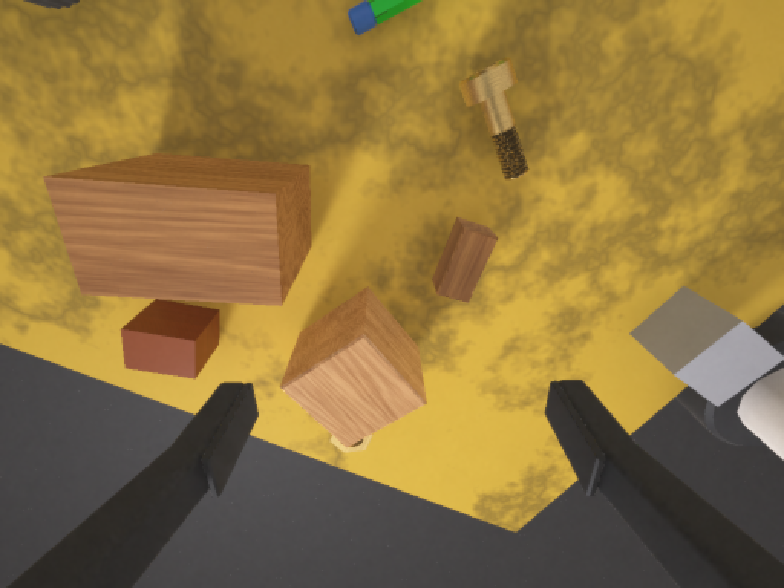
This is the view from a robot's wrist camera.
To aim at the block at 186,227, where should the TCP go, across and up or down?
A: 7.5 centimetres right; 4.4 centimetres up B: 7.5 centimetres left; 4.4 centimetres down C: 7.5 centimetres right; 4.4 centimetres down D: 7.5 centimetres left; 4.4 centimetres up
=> D
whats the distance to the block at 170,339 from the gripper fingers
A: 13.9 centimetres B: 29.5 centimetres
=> A
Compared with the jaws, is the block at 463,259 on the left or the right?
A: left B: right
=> B
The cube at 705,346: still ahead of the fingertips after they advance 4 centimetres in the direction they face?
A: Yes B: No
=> A
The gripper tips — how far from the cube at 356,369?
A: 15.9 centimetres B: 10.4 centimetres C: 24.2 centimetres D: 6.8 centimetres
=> D
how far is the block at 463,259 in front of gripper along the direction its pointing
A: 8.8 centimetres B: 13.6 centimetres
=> A
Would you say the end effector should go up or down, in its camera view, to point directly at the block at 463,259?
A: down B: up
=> B
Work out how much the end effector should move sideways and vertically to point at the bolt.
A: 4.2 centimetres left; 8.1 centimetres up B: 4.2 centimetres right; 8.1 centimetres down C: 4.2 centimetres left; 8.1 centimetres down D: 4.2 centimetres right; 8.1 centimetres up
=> D
